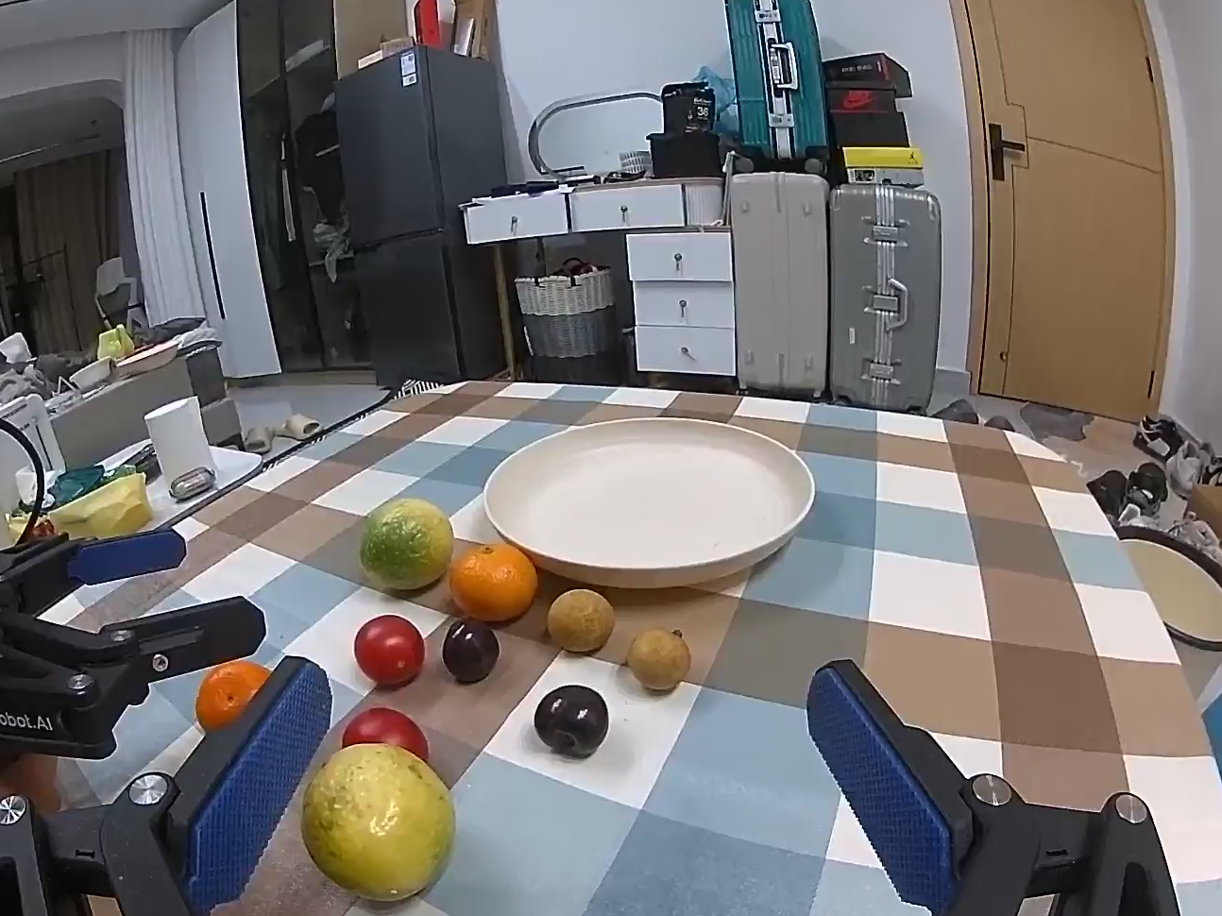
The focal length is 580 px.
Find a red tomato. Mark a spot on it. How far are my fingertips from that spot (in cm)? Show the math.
Where the fingertips would meet: pixel (573, 664), depth ~ 12.9 cm
Red tomato: pixel (387, 647), depth ~ 23.3 cm
Forward = object depth - fingertip depth = 23.3 - 12.9 = 10.4 cm
Right of the fingertips ~ -7.8 cm
Down from the fingertips ~ 2.4 cm
Distance = sqrt(forward**2 + right**2 + down**2) = sqrt(10.4**2 + (-7.8)**2 + 2.4**2) = 13.2 cm
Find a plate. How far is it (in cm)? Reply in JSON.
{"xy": [623, 502], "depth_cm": 36.5}
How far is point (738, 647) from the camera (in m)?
0.245
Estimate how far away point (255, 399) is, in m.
2.653
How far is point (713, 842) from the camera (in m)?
0.162
